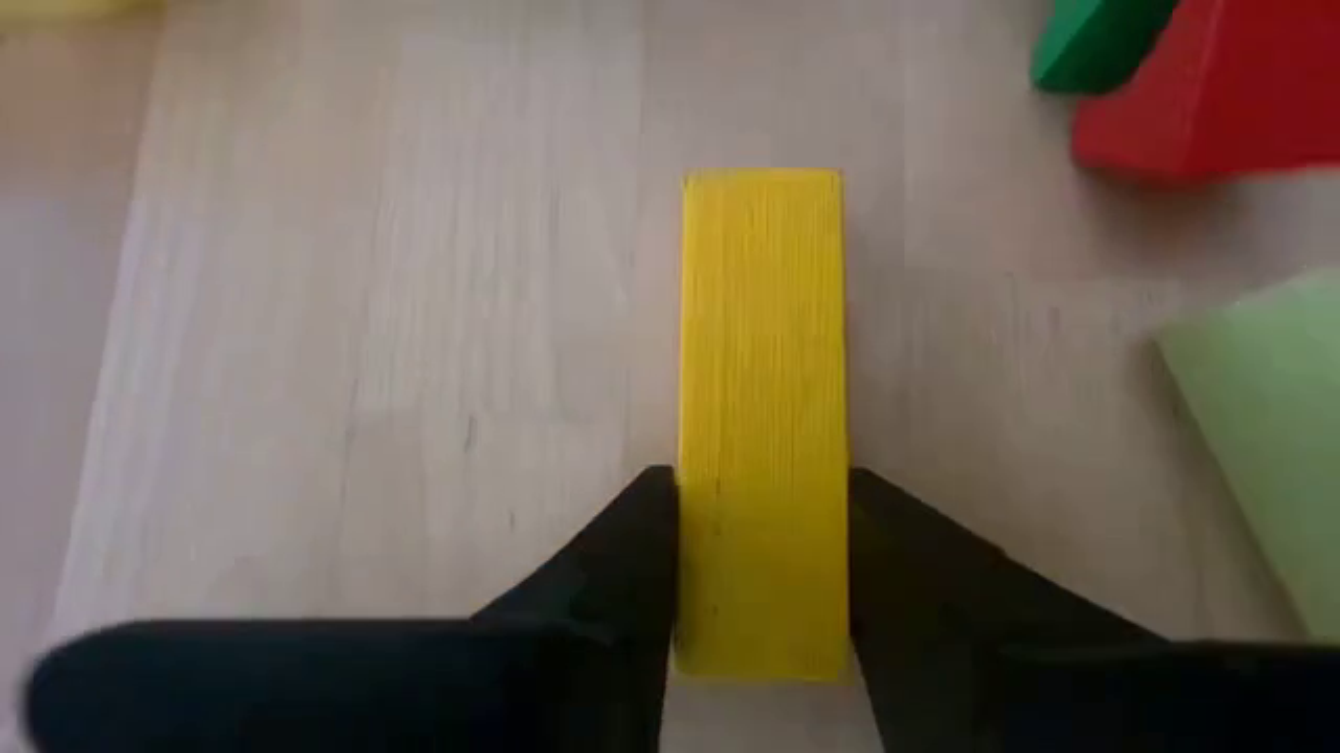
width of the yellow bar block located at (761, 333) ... 2.3 centimeters.
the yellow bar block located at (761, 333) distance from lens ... 9.7 centimeters.
